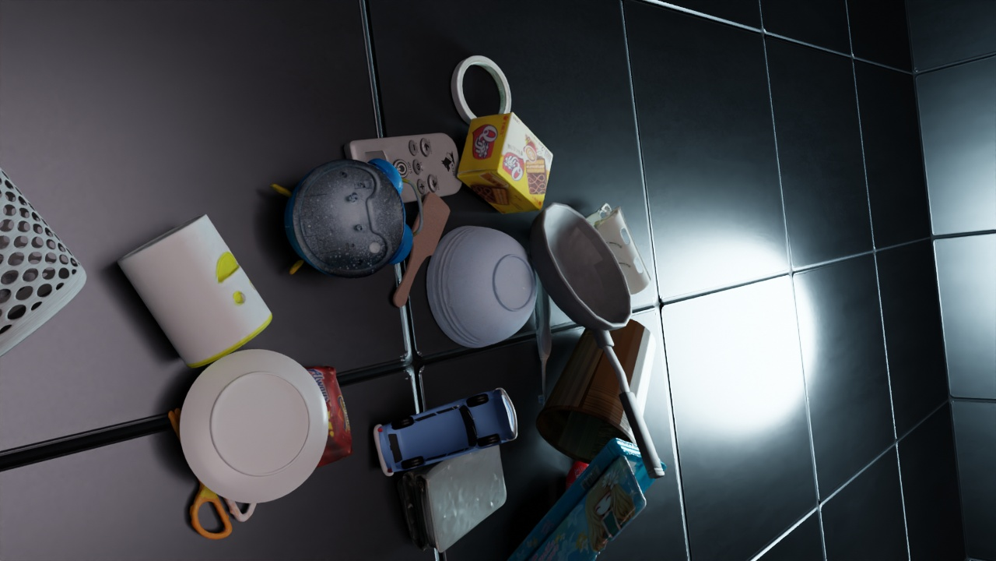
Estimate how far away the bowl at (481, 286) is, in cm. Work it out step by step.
Edges: (480, 226), (480, 348)
Real size across the view ~ 14.5 cm
Apparent size = 348 - 226 = 122 px
Focal length ~ 710 px
Depth = focal length * real size / apparent size = 710 * 14.5 / 122 = 84.4 cm
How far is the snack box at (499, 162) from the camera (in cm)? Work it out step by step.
Edges: (504, 113), (504, 213)
Real size across the view ~ 12.3 cm
Apparent size = 213 - 113 = 100 px
Depth = focal length * real size / apparent size = 710 * 12.3 / 100 = 87.3 cm
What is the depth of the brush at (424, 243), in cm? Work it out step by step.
Edges: (438, 195), (403, 306)
Real size across the view ~ 13.2 cm
Apparent size = sqrt((438 - 403)**2 + (306 - 195)**2) = 116 px
Depth = focal length * real size / apparent size = 710 * 13.2 / 116 = 80.8 cm
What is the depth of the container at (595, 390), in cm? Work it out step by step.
Edges: (641, 324), (569, 457)
Real size across the view ~ 20.2 cm
Apparent size = sqrt((641 - 569)**2 + (457 - 324)**2) = 151 px
Depth = focal length * real size / apparent size = 710 * 20.2 / 151 = 95.0 cm
